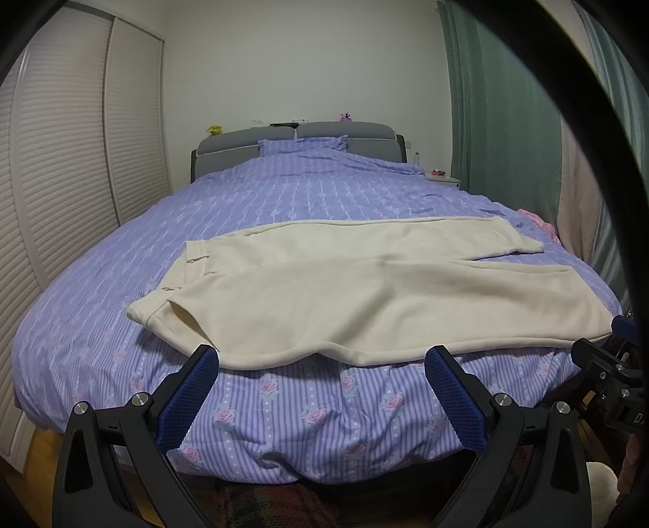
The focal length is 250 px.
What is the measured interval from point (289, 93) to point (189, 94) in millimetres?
1022

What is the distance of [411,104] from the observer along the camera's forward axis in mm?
1904

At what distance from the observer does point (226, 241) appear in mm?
515

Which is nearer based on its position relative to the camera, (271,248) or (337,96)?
(271,248)

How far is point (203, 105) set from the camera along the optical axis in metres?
1.807

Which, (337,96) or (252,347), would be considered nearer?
(252,347)

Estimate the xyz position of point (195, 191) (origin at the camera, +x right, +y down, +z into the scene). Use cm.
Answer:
(-72.3, -48.1, 124.5)

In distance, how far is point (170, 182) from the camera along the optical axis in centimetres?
215.1

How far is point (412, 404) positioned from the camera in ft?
0.775

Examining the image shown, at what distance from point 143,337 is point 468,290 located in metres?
0.527

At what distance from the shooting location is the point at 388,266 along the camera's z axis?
37.4 centimetres

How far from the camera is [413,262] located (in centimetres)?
37.9

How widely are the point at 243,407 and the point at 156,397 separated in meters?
0.197

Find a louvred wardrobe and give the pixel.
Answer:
(61,162)

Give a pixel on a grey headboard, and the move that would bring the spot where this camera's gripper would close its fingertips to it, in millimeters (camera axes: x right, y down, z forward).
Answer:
[295,137], offset (-214, -1194, 1740)

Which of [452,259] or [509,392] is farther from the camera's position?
[452,259]

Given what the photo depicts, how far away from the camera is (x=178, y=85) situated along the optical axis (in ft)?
5.388

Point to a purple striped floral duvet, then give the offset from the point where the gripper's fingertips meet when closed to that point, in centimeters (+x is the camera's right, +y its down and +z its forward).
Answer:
(304,195), offset (-5.9, -32.4, 73.7)

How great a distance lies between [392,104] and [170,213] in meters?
2.190

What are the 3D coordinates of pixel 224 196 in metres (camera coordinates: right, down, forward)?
(-0.394, -0.320, 0.929)
